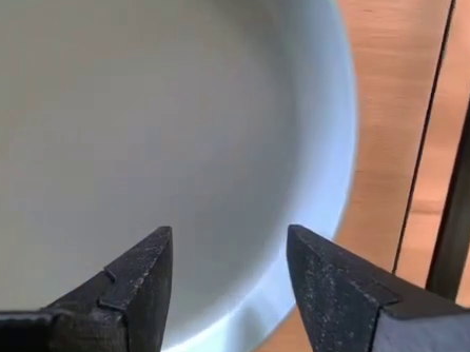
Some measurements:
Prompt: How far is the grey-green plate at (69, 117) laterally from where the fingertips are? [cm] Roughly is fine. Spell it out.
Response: Seven centimetres left.

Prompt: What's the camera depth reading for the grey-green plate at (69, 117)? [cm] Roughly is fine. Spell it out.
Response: Fourteen centimetres.

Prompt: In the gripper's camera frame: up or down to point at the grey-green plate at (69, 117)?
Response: Up.

